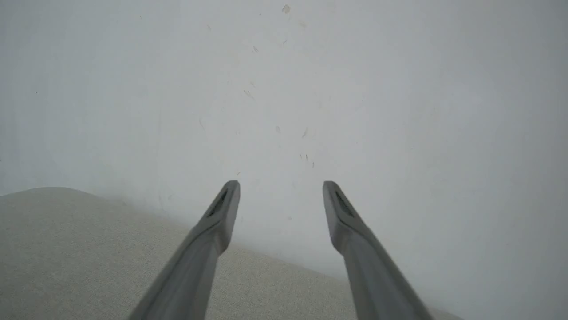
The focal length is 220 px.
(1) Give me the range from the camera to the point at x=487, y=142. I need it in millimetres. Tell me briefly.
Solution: Looks like 386 mm.
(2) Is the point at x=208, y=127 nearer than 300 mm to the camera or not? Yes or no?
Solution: No.
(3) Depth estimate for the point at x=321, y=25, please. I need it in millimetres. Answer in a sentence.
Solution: Its depth is about 406 mm.
